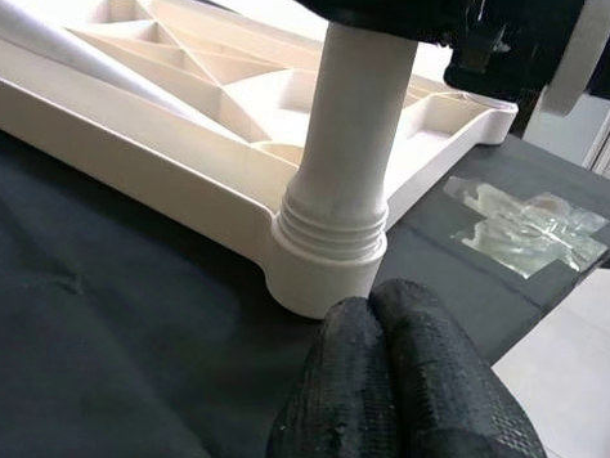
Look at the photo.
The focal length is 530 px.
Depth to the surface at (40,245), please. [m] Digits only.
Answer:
0.247
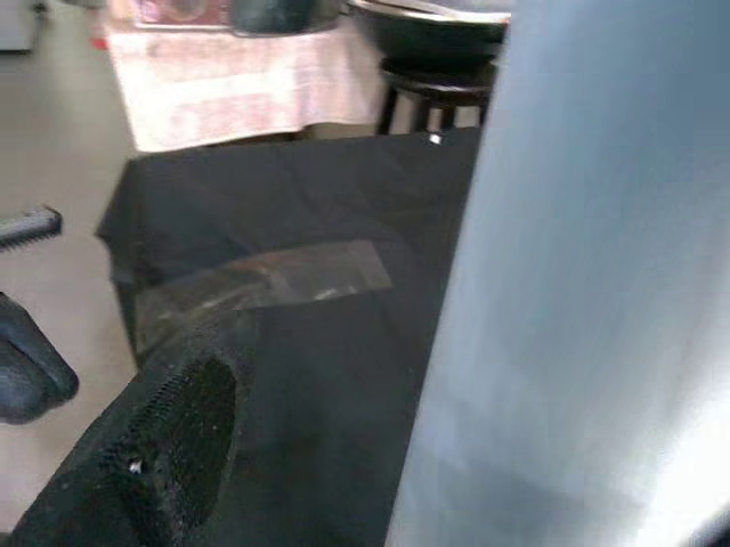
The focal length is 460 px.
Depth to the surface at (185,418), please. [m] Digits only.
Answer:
0.070
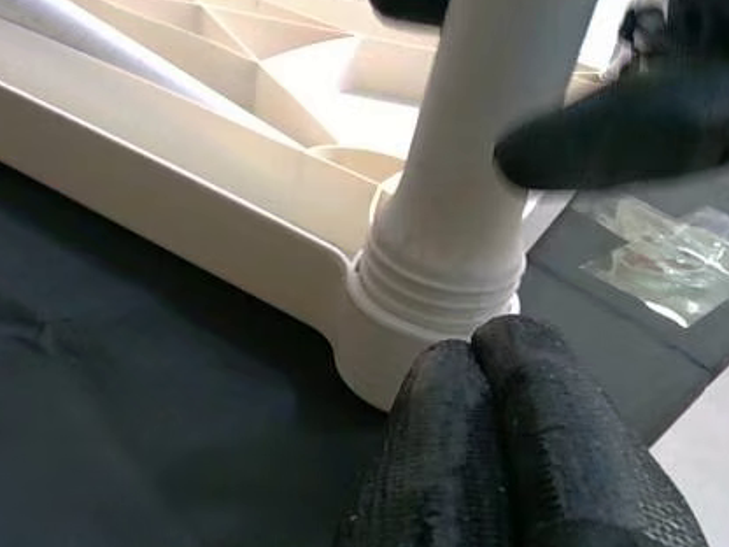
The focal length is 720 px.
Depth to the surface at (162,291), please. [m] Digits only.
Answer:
0.257
